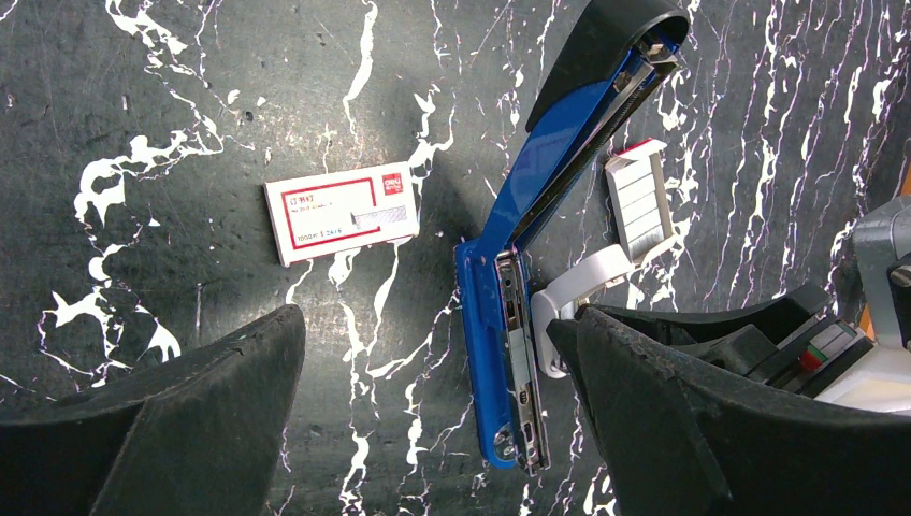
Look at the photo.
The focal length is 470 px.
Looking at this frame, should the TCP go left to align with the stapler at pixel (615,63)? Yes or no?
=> no
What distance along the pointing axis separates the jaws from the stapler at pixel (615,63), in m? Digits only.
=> 0.059
